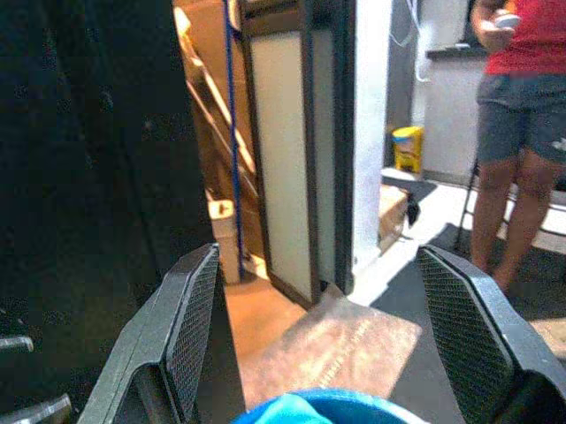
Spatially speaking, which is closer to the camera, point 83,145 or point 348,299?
point 83,145

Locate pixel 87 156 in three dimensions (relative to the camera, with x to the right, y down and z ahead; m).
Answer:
(-0.188, -0.048, 0.346)

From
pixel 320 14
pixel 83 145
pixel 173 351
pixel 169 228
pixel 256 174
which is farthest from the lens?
pixel 256 174

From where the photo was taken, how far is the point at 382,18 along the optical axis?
1.090m

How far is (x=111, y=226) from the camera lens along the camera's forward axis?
0.379 meters

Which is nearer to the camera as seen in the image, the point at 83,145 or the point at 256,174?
the point at 83,145

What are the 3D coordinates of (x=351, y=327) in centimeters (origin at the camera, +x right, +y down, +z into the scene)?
(22.5, 39.4, 117.4)

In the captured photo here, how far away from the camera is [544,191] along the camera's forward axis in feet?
3.789

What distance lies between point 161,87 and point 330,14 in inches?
29.22

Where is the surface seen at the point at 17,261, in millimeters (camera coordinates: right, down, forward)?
(-234, 48, 317)

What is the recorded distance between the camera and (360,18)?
1008 millimetres

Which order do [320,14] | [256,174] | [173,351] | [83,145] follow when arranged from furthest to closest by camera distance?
[256,174], [320,14], [83,145], [173,351]

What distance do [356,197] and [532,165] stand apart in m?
0.560

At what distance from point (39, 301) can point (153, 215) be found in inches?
5.39

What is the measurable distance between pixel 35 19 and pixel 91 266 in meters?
0.227

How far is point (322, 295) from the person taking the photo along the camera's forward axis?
1.255 m

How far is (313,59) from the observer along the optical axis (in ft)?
3.286

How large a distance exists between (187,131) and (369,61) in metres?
0.835

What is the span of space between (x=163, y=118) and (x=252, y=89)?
0.773 meters

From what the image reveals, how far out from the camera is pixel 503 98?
1.132 metres

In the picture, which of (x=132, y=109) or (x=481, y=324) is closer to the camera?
(x=481, y=324)

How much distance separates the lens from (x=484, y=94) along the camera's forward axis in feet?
3.909

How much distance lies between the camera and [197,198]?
0.462 metres
